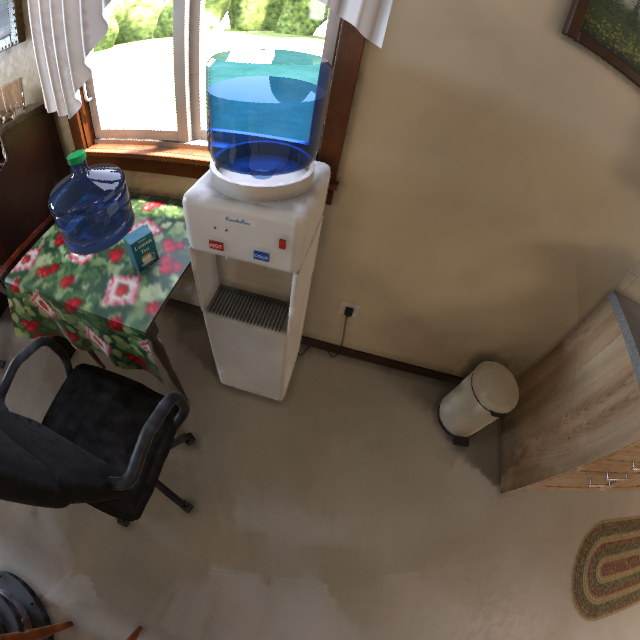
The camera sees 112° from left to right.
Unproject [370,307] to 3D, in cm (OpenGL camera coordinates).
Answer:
(20.9, 5.2, -134.6)

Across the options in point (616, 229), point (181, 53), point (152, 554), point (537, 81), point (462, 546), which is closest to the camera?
point (537, 81)

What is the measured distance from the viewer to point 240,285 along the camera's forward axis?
107.3cm

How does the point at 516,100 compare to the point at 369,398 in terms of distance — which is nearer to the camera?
the point at 516,100

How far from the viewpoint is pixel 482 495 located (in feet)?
4.227

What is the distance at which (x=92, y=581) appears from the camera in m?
0.811

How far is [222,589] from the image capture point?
934 mm

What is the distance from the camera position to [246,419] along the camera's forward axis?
138.8 cm

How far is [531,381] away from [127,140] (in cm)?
206.4

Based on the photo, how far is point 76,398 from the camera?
0.828 metres

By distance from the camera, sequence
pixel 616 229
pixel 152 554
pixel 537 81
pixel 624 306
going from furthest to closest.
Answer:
pixel 152 554 > pixel 624 306 > pixel 616 229 > pixel 537 81

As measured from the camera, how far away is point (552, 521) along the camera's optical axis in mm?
1202

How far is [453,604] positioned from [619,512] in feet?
4.447

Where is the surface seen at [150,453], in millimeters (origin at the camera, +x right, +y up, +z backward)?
(-483, -380, -797)

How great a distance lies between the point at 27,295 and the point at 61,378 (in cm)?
74.9

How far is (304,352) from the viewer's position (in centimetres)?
162.9

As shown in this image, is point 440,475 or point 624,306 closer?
point 624,306

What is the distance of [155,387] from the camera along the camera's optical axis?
139.9 centimetres

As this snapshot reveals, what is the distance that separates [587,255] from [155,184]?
1.592 m

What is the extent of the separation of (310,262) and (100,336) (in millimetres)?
686

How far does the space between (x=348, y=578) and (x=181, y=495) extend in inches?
29.98

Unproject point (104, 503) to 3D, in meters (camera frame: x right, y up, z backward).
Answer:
(-0.605, -0.515, -0.681)

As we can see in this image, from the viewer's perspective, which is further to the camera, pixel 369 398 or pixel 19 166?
pixel 369 398
